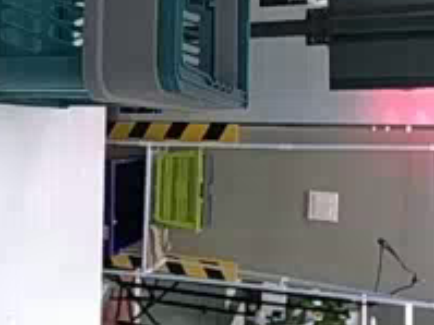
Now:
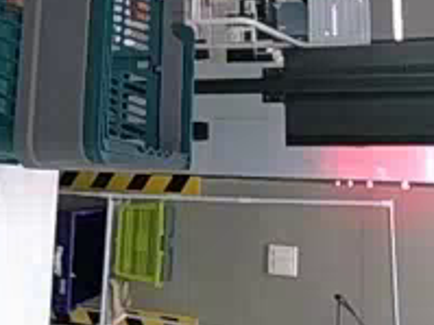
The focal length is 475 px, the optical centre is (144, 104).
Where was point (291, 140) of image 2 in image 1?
[335, 84]
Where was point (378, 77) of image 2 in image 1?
[432, 14]
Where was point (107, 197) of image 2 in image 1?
[146, 145]
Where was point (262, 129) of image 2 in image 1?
[303, 75]
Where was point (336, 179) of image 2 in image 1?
[373, 125]
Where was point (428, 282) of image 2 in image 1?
out of view
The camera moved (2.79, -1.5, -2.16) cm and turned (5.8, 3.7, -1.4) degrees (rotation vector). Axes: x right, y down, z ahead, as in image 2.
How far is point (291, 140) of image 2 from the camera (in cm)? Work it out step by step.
Match in image 1: (335, 84)
Lens distortion: small
With the camera's turn undone = (335, 84) rotated by (-5.8, -3.7, 1.4) degrees = (300, 136)
Shift in x = 300 − 291 = 9 px, too small to triangulate
Depth ≈ 156.9 cm
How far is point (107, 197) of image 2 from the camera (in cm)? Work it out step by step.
Match in image 1: (146, 145)
Lens distortion: small
With the camera's turn undone = (146, 145) rotated by (-5.8, -3.7, 1.4) degrees = (113, 194)
Shift in x = 113 − 107 = 6 px, too small to triangulate
Depth ≈ 199.3 cm
